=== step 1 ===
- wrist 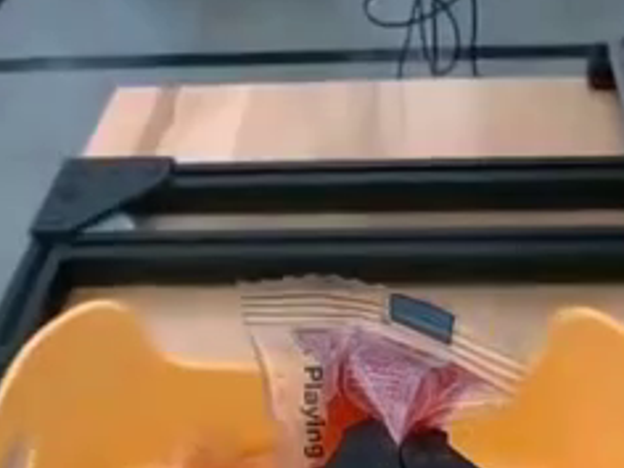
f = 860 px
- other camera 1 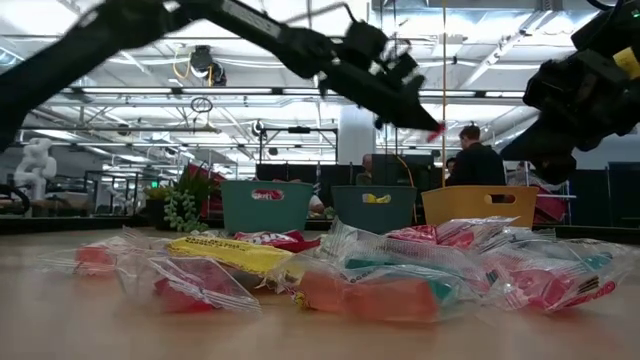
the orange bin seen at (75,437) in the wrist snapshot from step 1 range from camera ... 29 cm
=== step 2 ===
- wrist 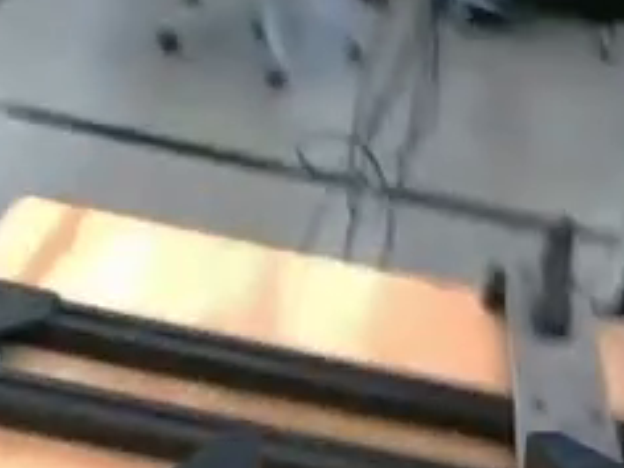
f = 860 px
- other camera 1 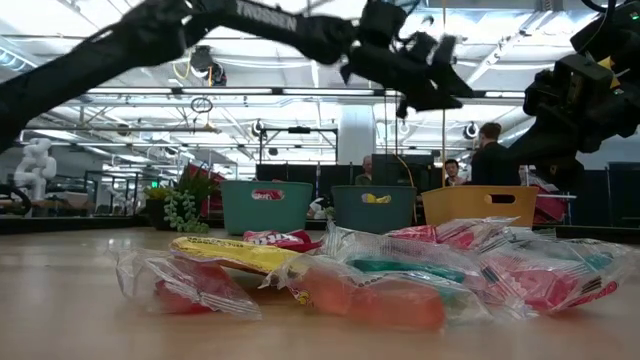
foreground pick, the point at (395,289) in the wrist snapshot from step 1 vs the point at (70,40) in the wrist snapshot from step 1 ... The point at (395,289) in the wrist snapshot from step 1
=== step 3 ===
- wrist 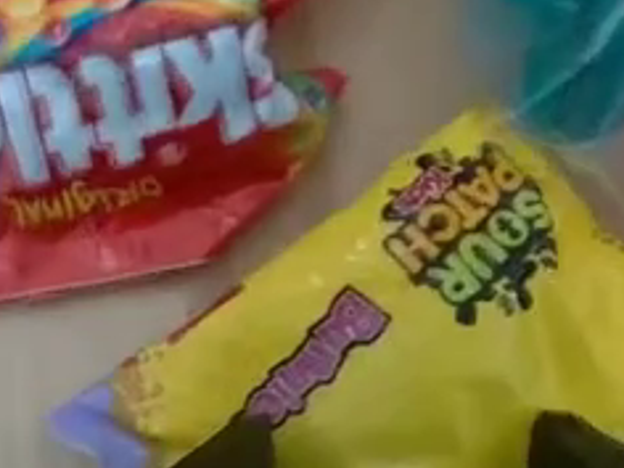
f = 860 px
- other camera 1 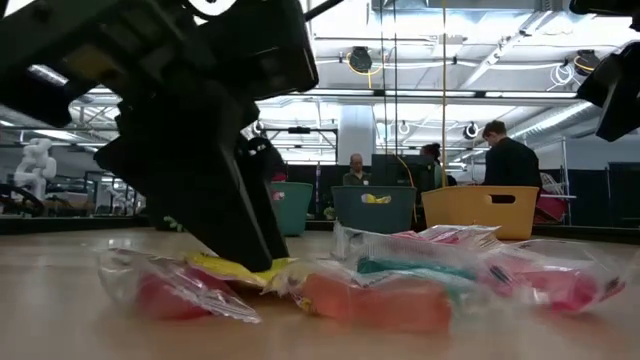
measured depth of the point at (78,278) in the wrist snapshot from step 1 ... 42 cm
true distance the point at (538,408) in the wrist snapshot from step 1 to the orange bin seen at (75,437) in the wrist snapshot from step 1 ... 16 cm
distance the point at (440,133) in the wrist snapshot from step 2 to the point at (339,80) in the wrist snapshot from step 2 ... 36 cm
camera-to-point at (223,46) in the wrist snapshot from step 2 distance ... 260 cm
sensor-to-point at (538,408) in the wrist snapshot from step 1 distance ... 29 cm
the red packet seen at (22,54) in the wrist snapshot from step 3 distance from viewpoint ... 10 cm
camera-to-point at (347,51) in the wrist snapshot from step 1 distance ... 220 cm
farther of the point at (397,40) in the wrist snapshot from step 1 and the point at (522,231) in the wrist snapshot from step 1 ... The point at (397,40) in the wrist snapshot from step 1
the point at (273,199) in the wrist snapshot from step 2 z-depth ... 199 cm
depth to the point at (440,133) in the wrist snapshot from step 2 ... 238 cm
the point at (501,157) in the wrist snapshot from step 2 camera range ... 231 cm
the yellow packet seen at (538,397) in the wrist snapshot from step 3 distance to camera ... 10 cm
